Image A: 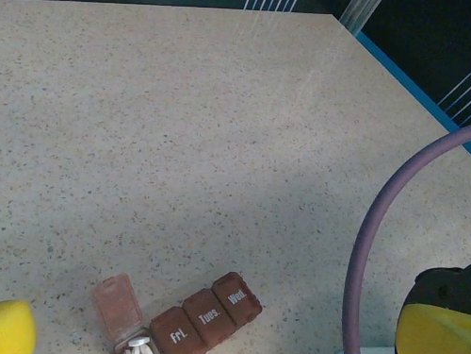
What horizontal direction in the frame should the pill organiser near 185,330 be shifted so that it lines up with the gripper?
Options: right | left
right
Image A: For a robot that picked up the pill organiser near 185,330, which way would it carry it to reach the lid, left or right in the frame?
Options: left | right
left
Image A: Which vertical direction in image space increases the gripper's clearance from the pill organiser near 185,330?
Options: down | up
up
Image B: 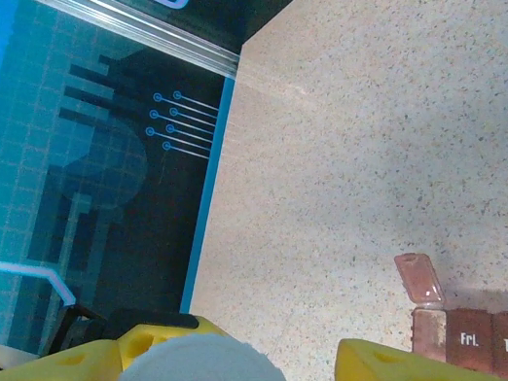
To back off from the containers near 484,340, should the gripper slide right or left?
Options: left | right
left
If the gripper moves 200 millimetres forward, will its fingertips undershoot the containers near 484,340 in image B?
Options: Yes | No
No
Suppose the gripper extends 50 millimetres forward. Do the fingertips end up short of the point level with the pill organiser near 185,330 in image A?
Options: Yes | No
Yes
